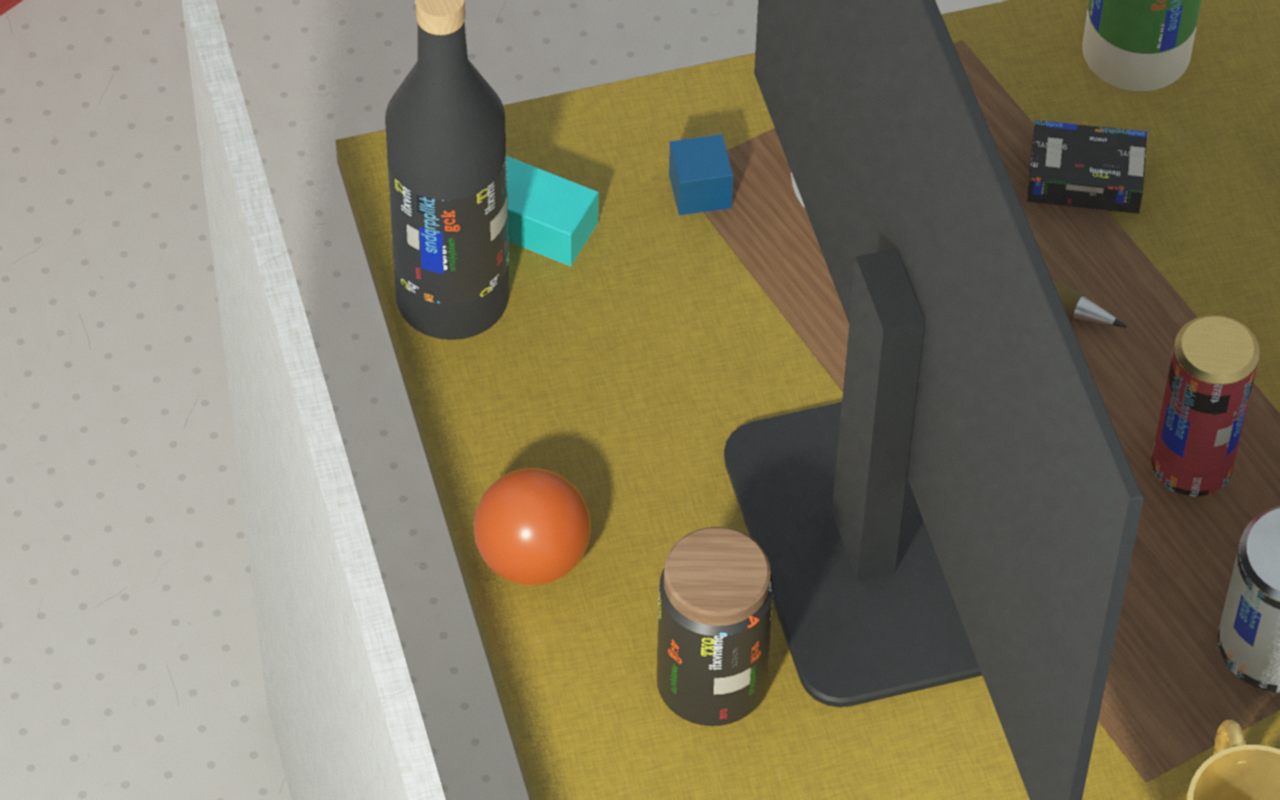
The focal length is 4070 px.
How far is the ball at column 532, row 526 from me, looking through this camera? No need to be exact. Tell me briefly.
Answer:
Looks like 2.5m.
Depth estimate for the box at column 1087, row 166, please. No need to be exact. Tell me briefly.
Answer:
2.8m, roughly.
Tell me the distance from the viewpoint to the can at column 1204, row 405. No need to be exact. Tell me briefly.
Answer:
Estimated at 2.5m.
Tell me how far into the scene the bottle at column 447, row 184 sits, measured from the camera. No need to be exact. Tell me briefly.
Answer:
The bottle at column 447, row 184 sits about 2.6m away.
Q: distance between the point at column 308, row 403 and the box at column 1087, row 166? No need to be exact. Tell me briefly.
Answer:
Best guess: 0.6m.
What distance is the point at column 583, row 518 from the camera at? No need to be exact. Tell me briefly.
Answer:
It's roughly 2.6m from the lens.
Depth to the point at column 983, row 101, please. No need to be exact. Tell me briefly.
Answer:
It's roughly 2.8m from the lens.
